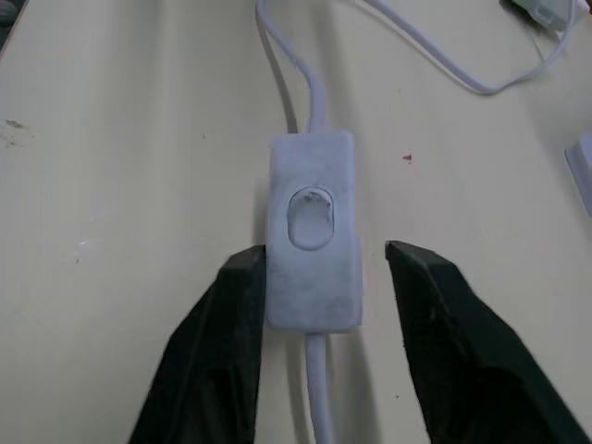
1. Let me know how far beyond point (341, 238) point (436, 55) sits along the viewing direction. Use metres. No need to be exact.
0.13
2. At what distance from the camera does the switch at (313, 245) appear in metres? No need to be exact.
0.09
3. how far is it point (378, 85) to the switch at (313, 245)
Use metres. No need to be exact.
0.13
4. Find the depth of point (378, 85). Use metres. No need to be exact.
0.19
5. Judge whether point (284, 384) lies more than 0.058 metres away from the camera. Reply YES or NO.
YES.
6. distance camera point (335, 250)
Use metres. No need to be exact.
0.09
7. So is point (99, 282) further from the camera than 0.19 metres, would you say? Reply YES or NO.
NO.
8. For this image, determine the depth of point (37, 371). Use metres. No need to be exact.
0.09
